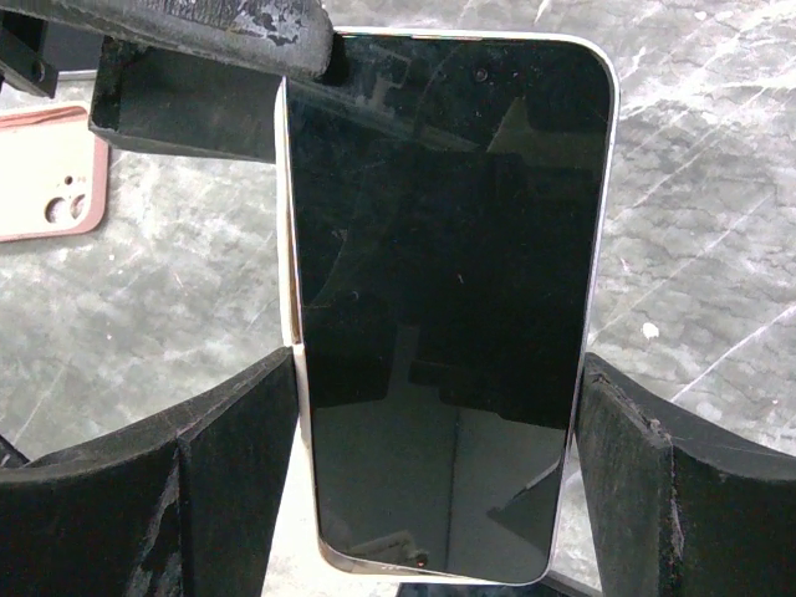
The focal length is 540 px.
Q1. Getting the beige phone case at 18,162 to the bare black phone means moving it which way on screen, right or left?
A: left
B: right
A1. B

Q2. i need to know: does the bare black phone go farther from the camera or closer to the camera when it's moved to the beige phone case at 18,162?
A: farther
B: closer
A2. A

